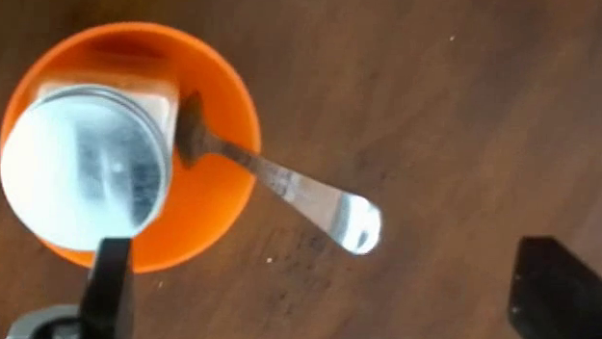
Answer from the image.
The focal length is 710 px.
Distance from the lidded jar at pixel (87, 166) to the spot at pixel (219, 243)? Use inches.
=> about 5.2 inches
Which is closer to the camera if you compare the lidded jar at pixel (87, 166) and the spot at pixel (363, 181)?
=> the lidded jar at pixel (87, 166)
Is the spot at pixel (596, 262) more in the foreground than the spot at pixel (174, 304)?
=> nope
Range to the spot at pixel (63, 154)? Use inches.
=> about 7.4 inches
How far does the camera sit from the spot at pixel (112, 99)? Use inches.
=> about 7.4 inches
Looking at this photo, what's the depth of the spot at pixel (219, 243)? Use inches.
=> about 12.4 inches
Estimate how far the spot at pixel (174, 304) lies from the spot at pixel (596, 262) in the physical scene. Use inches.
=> about 8.3 inches
